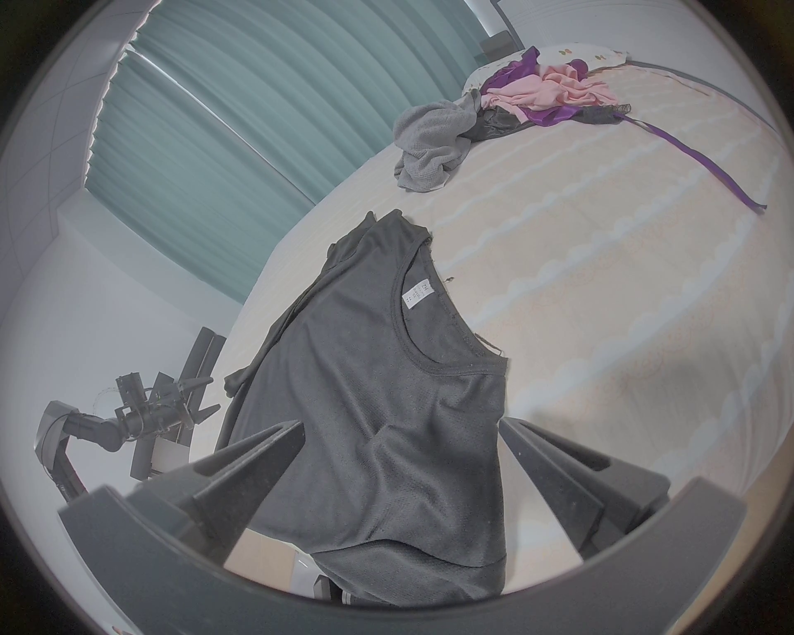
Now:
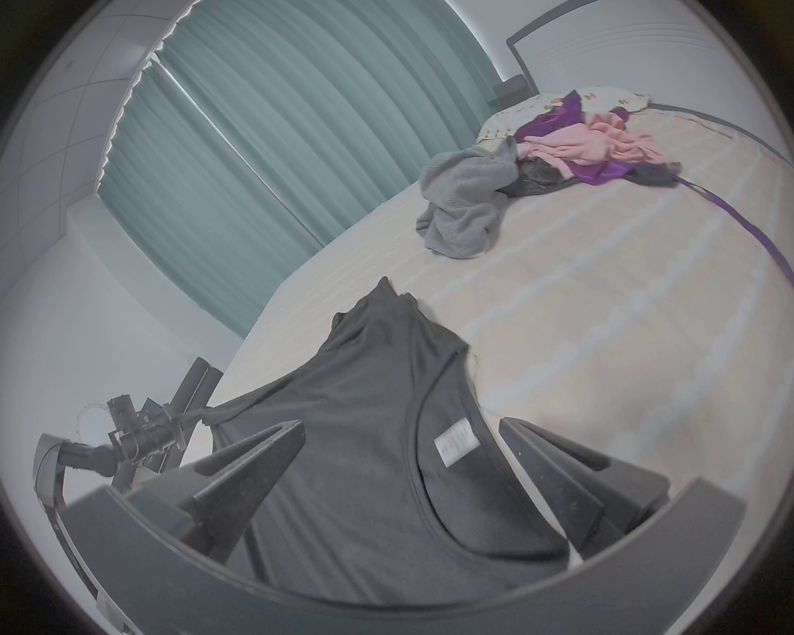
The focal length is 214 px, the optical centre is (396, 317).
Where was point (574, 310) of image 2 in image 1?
[498, 211]
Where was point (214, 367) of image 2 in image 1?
[218, 335]
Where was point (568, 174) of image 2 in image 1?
[524, 118]
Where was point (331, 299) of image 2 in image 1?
[325, 240]
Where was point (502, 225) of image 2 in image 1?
[462, 164]
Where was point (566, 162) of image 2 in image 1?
[522, 109]
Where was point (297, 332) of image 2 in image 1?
[296, 273]
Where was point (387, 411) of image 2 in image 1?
[363, 296]
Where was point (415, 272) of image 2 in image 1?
[391, 207]
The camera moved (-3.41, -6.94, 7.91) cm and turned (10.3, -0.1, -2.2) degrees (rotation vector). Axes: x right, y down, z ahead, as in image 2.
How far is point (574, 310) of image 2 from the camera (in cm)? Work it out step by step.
In image 1: (498, 211)
Lens distortion: too large to triangulate
Depth ≈ 15.4 cm
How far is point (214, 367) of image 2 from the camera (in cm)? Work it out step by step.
In image 1: (218, 335)
Lens distortion: too large to triangulate
Depth ≈ 180.0 cm
